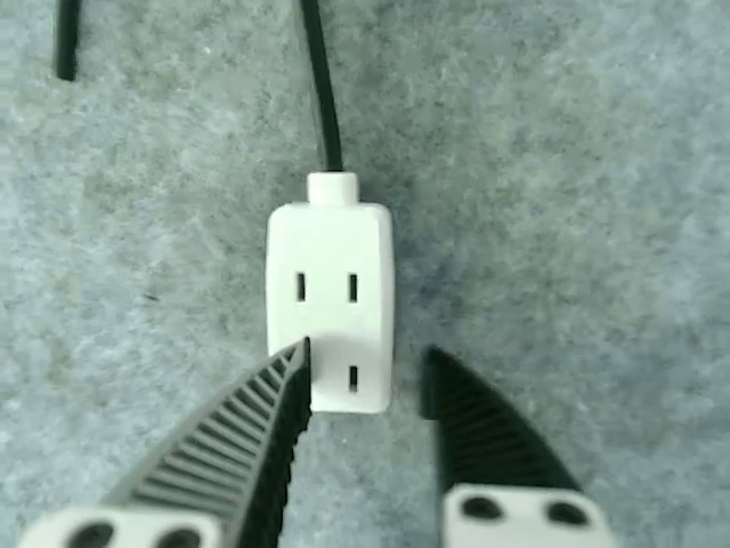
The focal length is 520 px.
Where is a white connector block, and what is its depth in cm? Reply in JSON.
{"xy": [331, 263], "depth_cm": 10.2}
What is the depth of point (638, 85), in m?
0.110
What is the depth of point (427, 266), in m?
0.119
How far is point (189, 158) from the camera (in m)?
0.117
